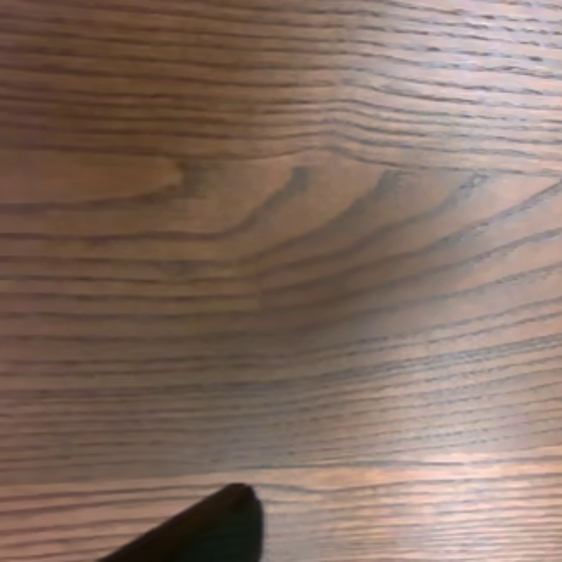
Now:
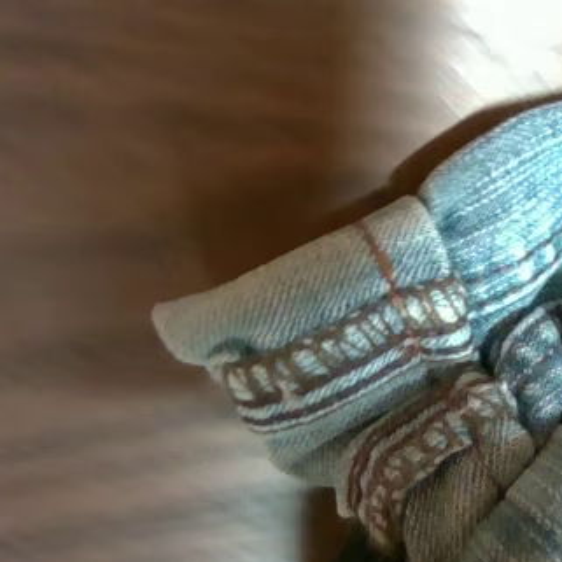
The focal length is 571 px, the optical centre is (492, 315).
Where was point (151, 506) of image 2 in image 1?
out of view
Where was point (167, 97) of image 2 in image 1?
out of view
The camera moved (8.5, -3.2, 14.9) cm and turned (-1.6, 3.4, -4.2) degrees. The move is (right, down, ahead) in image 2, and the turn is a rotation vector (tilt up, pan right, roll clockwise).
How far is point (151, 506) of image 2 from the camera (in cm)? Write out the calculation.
Same point in image 1: out of view, so can't triangulate
Estimated depth ≈ 9.4 cm
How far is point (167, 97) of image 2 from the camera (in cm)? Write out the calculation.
Same point in image 1: out of view, so can't triangulate
Estimated depth ≈ 7.1 cm
